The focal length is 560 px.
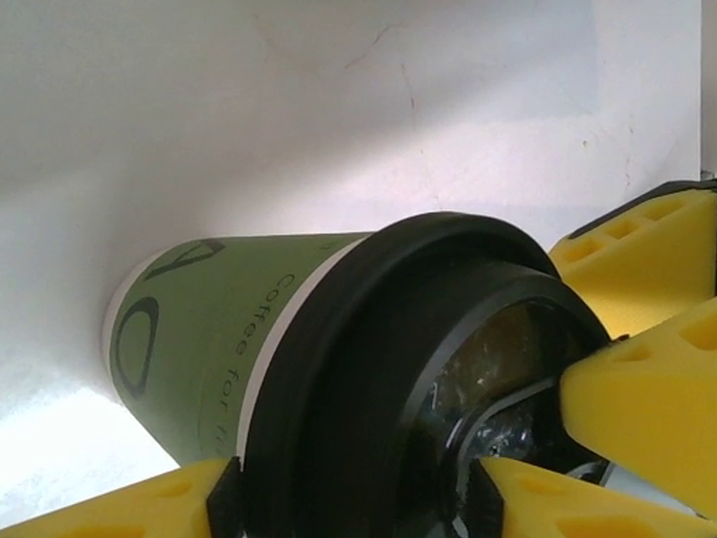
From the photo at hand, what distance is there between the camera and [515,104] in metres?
0.323

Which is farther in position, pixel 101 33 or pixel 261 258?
pixel 101 33

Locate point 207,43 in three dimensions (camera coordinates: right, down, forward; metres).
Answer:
(-0.050, -0.075, 0.184)

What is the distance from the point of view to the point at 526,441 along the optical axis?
0.109 metres

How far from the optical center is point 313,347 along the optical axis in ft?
0.290

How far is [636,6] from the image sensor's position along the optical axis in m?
0.428

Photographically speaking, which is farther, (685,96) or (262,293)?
(685,96)

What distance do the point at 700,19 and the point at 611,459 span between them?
0.583 metres

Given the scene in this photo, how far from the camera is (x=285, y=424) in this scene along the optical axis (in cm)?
8.6

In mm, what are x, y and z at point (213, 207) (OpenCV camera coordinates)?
(-51, -21, 193)

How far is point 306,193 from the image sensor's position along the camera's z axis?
8.72 inches

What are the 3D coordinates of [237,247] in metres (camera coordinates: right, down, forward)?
(-0.032, -0.006, 0.146)

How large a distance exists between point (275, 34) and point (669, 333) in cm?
16.4

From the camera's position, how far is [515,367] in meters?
0.104

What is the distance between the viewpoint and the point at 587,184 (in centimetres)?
40.3

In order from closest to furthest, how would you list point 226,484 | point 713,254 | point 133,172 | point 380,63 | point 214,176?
point 226,484 < point 713,254 < point 133,172 < point 214,176 < point 380,63

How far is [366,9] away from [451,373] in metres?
0.188

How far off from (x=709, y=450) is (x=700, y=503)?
0.011 meters

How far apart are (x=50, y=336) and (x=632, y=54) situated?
448 mm

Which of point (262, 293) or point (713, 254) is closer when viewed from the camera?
point (262, 293)

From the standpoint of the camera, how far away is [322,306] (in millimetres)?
92

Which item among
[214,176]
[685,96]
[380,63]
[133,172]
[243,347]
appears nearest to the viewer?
[243,347]
